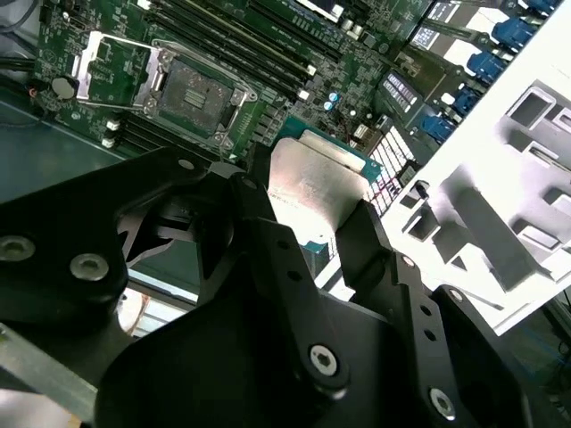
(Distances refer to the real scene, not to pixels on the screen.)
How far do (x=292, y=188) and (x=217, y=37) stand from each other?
0.712 feet

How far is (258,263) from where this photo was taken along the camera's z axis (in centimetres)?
8.3

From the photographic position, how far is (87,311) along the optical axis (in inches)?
2.43

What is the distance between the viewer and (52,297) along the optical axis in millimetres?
59

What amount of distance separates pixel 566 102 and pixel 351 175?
1.055 feet

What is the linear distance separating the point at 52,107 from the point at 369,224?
0.35 m

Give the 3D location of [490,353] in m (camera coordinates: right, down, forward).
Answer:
(0.055, 0.038, 0.094)

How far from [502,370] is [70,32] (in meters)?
0.38

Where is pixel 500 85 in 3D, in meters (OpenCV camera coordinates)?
(0.109, -0.063, 0.175)

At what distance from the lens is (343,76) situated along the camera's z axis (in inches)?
12.57

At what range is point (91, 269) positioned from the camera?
0.07 metres

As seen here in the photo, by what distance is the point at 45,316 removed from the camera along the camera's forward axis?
60 millimetres

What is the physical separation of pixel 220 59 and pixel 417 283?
0.28m

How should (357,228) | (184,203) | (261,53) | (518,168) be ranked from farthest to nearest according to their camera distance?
(518,168), (261,53), (357,228), (184,203)

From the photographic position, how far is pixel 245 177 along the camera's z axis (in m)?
0.12

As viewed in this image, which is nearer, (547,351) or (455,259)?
(455,259)

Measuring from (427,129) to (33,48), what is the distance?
1.178 ft

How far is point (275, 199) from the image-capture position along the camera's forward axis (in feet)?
0.50

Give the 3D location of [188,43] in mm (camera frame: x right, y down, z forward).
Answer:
(-84, -147, 307)

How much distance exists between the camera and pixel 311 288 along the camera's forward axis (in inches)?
3.14

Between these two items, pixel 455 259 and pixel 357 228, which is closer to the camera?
pixel 357 228

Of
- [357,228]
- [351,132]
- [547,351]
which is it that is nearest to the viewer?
[357,228]

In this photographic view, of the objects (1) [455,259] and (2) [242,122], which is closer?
(2) [242,122]
